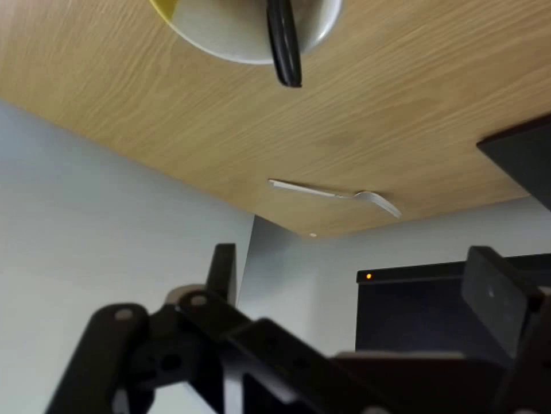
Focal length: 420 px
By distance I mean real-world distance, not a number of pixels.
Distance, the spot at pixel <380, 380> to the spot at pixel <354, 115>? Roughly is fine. ~41 cm.
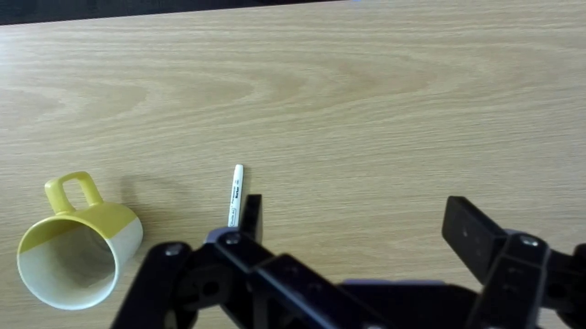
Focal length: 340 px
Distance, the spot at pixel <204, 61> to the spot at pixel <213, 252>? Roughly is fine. ~32 cm.
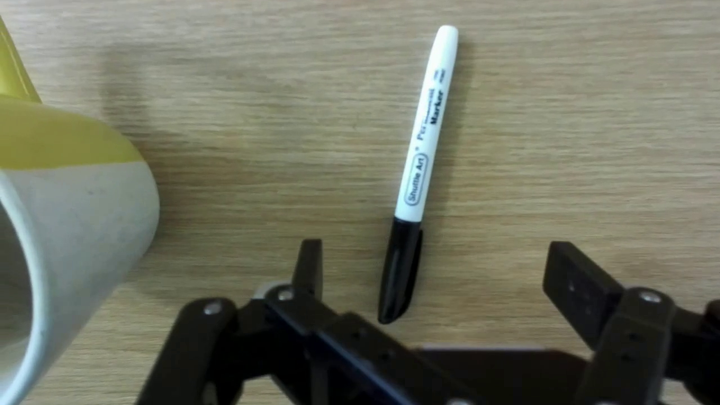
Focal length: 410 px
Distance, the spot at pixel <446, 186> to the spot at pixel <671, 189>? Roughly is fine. ~11 cm.
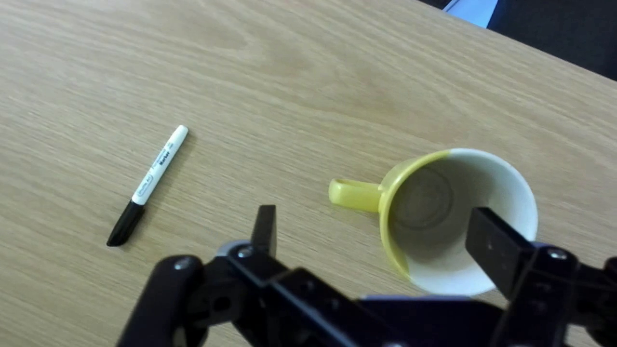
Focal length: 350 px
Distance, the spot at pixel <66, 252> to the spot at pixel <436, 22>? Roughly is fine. ~41 cm.
